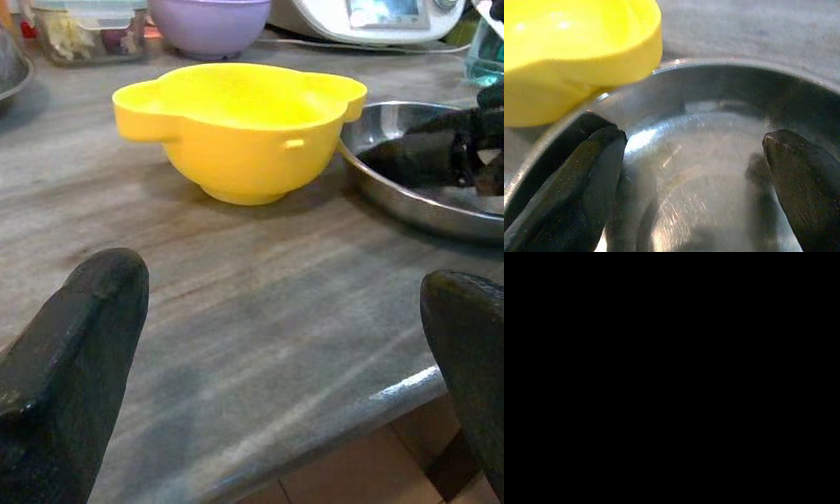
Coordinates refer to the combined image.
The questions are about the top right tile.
Q1. The surface at (774, 107) or the surface at (668, 39): which one is nearer the camera?
A1. surface at (774, 107)

Q2. Determine whether the surface at (592, 85) or the surface at (660, 117) is closer to the camera.
A2. surface at (592, 85)

Q3. depth from camera for the surface at (552, 82)
(in m) Digits only.
A3. 0.08

Q4. What's the depth of the surface at (770, 186) in this frame? (in m) Digits only.
A4. 0.10

